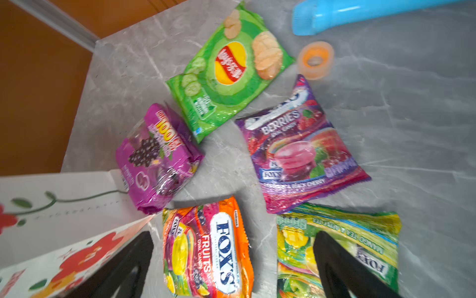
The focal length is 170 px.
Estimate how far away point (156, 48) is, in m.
0.466
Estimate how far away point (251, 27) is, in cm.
30.6
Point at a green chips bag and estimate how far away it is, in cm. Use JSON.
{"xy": [242, 58], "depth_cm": 30.8}
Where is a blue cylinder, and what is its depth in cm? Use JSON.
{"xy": [316, 15], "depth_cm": 24.5}
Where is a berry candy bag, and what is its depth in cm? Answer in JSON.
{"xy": [306, 166], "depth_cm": 22.2}
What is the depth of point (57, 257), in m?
0.213
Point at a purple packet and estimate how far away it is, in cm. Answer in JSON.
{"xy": [159, 156], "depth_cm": 28.6}
